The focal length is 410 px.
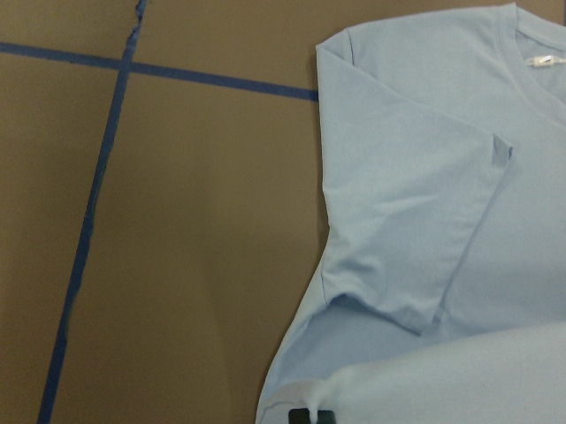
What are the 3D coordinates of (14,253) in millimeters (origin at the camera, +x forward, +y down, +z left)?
(341, 32, 224)

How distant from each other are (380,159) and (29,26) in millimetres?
340

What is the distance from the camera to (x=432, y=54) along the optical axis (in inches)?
14.77

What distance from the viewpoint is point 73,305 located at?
0.34m

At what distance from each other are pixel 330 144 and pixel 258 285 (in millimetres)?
134

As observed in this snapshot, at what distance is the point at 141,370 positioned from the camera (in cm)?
32.8

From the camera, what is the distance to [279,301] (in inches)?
13.36

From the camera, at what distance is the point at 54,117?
0.36m

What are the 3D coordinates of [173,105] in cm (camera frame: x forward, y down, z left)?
(36.5, -9.7, 9.7)

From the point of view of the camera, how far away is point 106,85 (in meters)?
0.37

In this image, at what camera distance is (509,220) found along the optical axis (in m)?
0.35

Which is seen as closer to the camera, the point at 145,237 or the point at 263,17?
the point at 145,237

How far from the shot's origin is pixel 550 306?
13.41 inches

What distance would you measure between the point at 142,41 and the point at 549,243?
1.311ft

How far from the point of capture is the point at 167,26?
1.237 feet

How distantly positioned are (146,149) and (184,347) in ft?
0.56

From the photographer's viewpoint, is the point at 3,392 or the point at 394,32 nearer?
the point at 3,392

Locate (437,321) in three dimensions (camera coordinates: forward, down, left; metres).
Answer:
(0.339, 0.089, -0.127)

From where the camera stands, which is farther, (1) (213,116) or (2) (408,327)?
(1) (213,116)

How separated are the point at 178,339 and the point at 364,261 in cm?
16.6

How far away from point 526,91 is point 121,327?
0.41 metres
